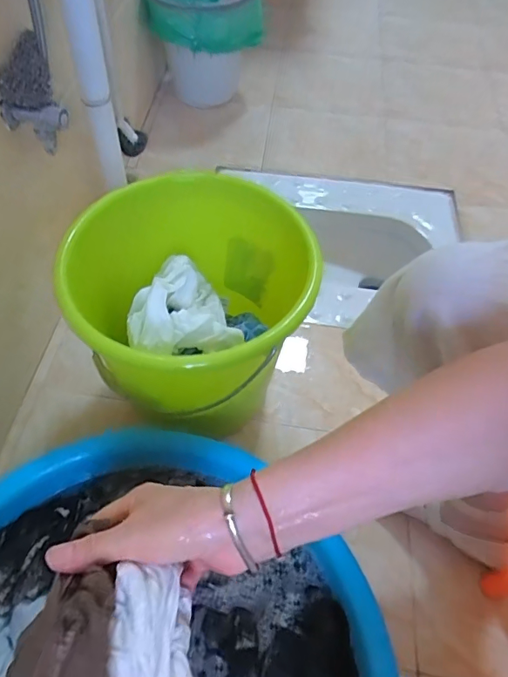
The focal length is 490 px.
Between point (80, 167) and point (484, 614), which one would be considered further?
point (80, 167)

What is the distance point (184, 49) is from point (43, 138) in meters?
0.591

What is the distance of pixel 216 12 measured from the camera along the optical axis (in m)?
1.038

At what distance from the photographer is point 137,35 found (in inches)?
43.56

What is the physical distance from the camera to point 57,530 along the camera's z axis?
1.790ft

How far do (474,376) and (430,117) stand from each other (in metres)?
1.211

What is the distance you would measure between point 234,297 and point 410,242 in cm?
50.6

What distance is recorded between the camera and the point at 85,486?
1.927 feet

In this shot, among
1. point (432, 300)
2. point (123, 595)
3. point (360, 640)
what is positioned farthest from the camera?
point (360, 640)

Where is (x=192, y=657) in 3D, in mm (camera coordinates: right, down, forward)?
(-63, 320, 506)

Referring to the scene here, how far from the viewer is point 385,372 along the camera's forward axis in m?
0.557

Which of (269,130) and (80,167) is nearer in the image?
(80,167)

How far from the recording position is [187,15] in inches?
39.34

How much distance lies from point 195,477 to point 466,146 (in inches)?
41.03

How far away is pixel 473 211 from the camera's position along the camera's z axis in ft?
3.616

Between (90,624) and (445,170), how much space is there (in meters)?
1.174

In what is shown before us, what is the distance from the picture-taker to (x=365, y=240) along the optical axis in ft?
3.695

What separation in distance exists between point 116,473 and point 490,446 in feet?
1.465

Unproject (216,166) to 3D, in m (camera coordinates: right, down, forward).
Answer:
(-0.091, -0.413, 1.142)

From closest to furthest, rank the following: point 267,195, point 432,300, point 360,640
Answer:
1. point 432,300
2. point 360,640
3. point 267,195

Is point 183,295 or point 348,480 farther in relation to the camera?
point 183,295

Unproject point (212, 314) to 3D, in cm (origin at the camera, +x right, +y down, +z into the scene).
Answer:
(-5.7, -3.3, 65.2)

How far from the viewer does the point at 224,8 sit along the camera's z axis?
3.430 ft
